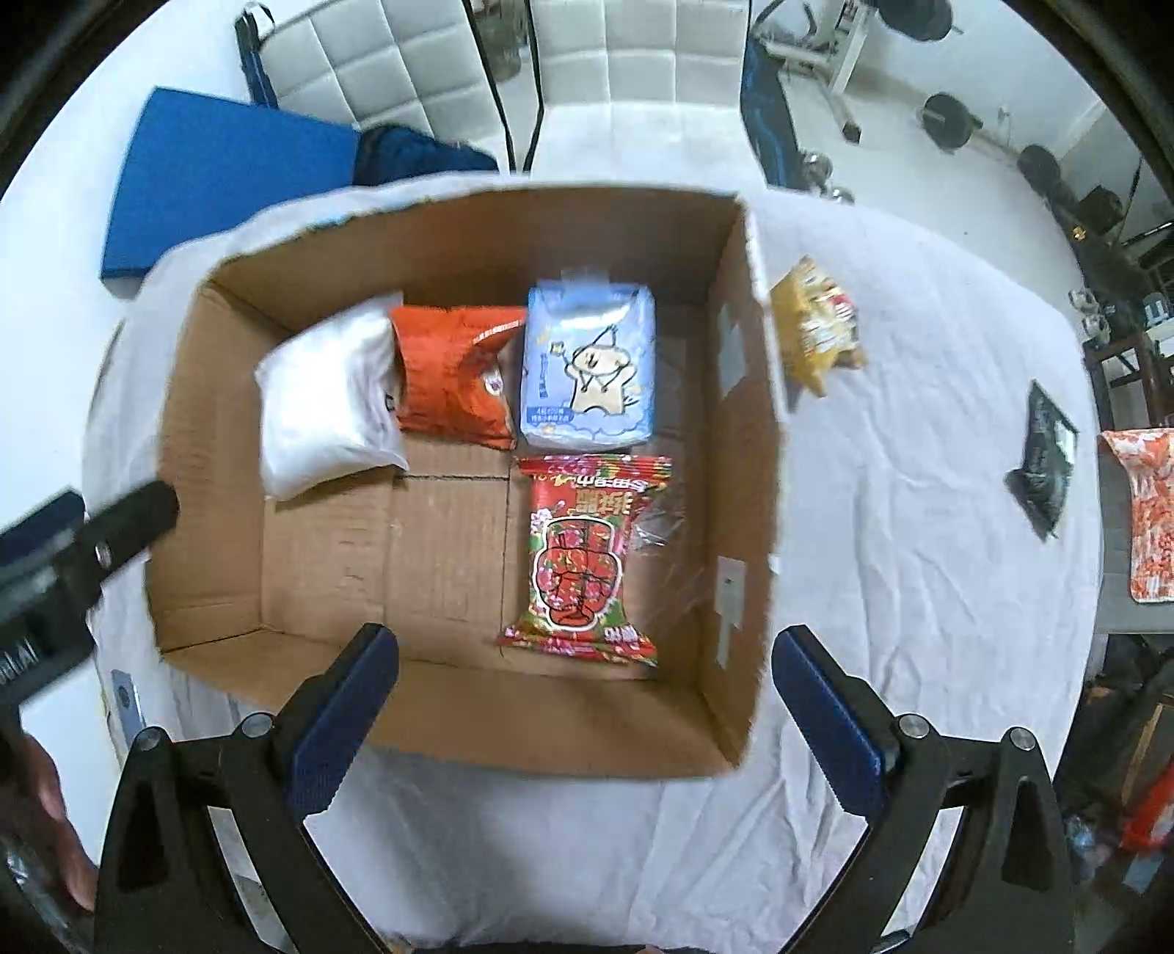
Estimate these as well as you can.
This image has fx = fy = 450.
Is the smooth pale-blue pack wider than a width of 4 centimetres? True or false?
True.
To put the cardboard box at (258, 588) where the red printed pouch is, should it go right or left in the photo?
right
Measured from the camera's view, what's the offset of the cardboard box at (258, 588) from the smooth pale-blue pack at (588, 365) in left/right, up/down and forward/back? [centimetres] Use signs: + is right and down and forward.
-24.7, +13.6, +4.5
